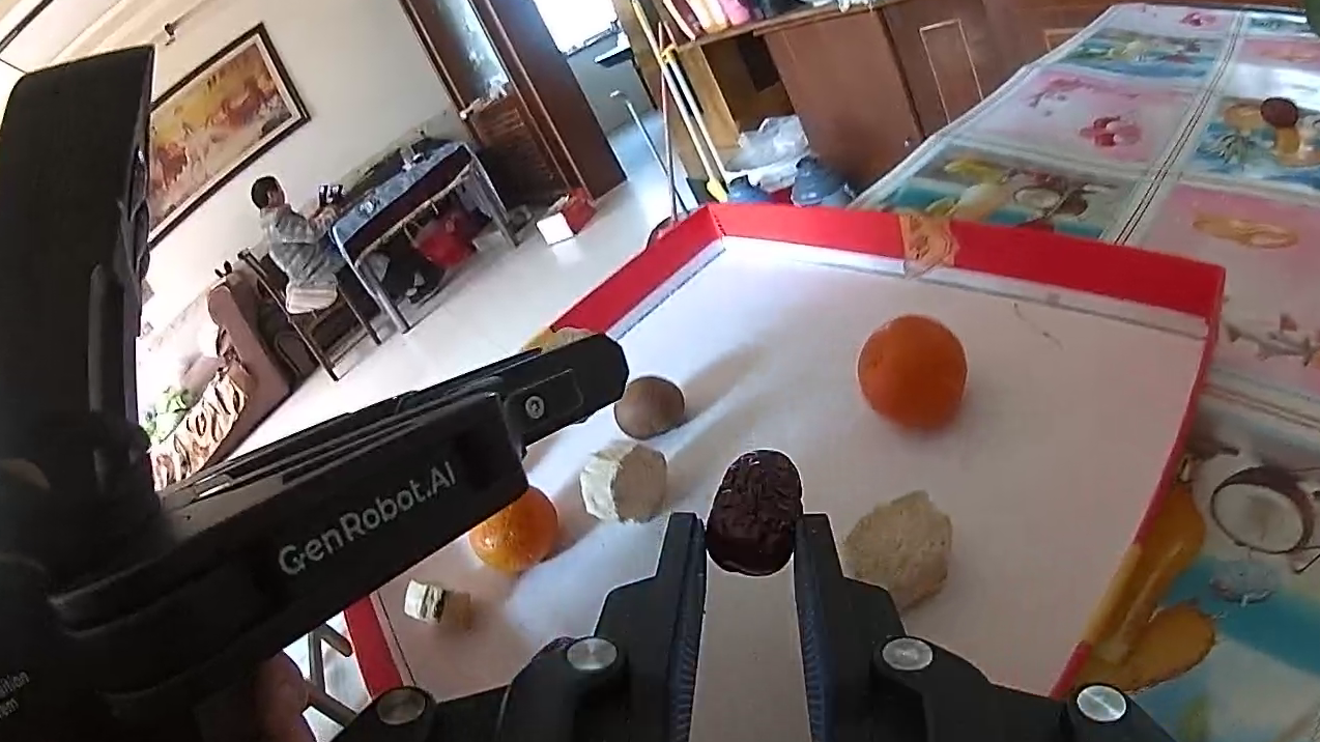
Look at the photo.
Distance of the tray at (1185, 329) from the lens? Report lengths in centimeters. About 17.5 centimeters.
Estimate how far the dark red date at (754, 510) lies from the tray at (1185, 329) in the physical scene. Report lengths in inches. About 6.3 inches.
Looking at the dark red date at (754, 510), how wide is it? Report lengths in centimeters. About 1.7 centimeters.
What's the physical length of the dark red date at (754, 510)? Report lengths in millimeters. About 25 millimeters.
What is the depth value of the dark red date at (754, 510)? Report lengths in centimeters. About 11.8 centimeters.
